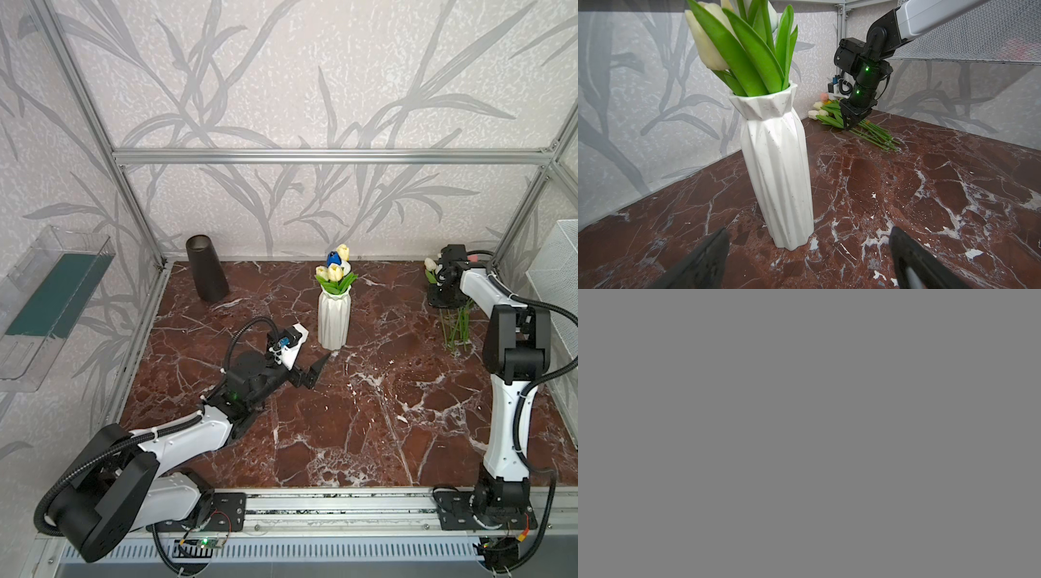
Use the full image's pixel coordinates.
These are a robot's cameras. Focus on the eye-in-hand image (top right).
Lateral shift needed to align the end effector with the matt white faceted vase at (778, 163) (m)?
0.030 m to the left

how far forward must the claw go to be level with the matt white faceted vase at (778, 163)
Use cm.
8.7 cm

